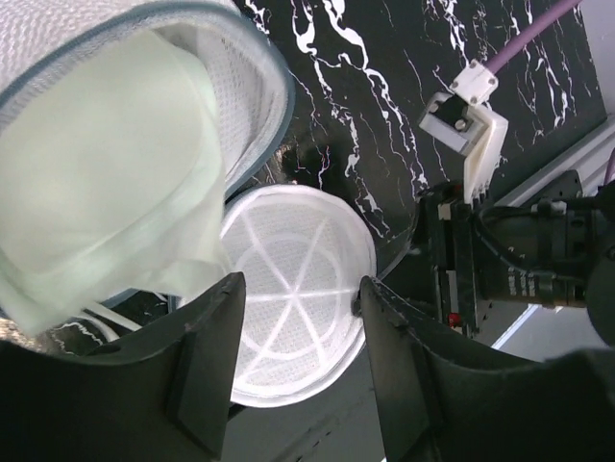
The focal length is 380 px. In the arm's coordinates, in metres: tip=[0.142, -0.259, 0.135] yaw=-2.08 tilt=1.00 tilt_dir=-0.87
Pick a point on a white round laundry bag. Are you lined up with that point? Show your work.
White round laundry bag: at (302, 247)
Where the gripper would land, going straight down: (219, 268)
Gap right in the image ≈ 0.059 m
Gap up in the image ≈ 0.015 m
Image right, in the arm's axes = (cos(yaw), sin(yaw)) = (cos(-2.08), sin(-2.08)) = (-0.487, -0.873)
Image up, in the arm's axes = (-sin(yaw), cos(yaw)) = (0.873, -0.487)
Move = gap right * image right + gap up * image up = 0.059 * (-0.487, -0.873) + 0.015 * (0.873, -0.487) = (-0.016, -0.059) m
Target = tip + move = (0.142, -0.259) + (-0.016, -0.059) = (0.126, -0.318) m
Distance to move = sqrt((-0.016)^2 + (-0.059)^2) = 0.061 m
Lined up (within 0.02 m)? 0.061 >= 0.02, so no
